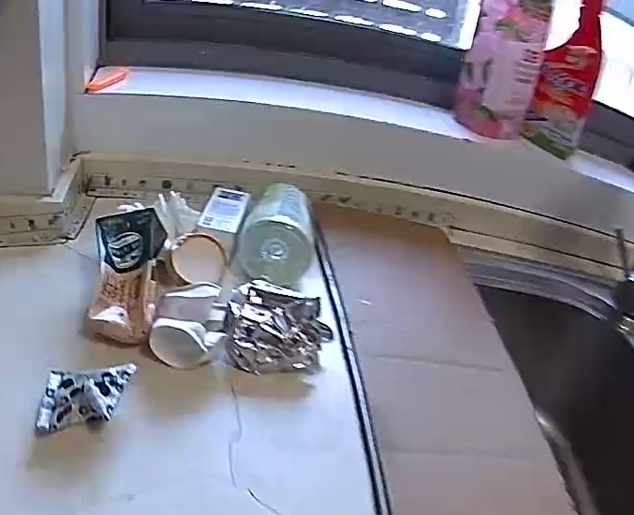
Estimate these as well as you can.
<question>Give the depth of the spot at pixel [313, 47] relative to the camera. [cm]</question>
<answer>Roughly 72.7 cm.</answer>
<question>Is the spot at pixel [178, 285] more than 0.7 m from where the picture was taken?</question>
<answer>nope</answer>
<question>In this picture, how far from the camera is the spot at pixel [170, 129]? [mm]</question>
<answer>Looks like 602 mm.</answer>
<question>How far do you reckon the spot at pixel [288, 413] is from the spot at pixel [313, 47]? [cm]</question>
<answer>roughly 50.6 cm</answer>
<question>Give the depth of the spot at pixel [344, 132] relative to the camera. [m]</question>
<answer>It's roughly 0.643 m from the lens.</answer>
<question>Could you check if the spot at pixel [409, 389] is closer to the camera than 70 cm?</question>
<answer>yep</answer>
